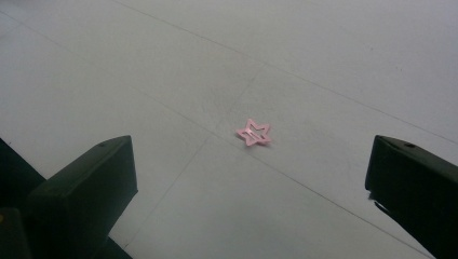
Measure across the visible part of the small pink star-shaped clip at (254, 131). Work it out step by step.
Real size ≈ 2.5 cm
Opposite edges: (239, 133), (268, 130)
Size in pixels = √((268 - 239)² + (133 - 130)²) = 29 px
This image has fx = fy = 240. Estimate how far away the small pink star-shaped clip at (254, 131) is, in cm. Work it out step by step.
Distance = focal length · real size / size in pixels = 240 · 2.5 / 29 = 20.7 cm
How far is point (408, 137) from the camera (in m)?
0.19
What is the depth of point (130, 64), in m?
0.25
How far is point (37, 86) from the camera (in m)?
0.25
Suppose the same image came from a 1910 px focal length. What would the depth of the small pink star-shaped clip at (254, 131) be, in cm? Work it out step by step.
Distance = focal length · real size / size in pixels = 1910 · 2.5 / 29 = 164.7 cm
